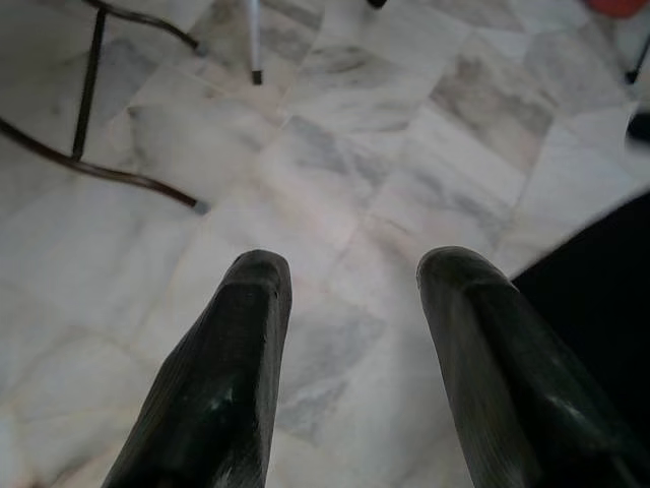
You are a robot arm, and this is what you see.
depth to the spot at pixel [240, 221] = 82.1 centimeters
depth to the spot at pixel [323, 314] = 75.6 centimeters
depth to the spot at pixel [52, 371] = 66.5 centimeters
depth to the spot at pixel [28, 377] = 65.8 centimeters
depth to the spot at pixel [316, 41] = 108.2 centimeters
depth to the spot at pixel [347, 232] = 83.9 centimeters
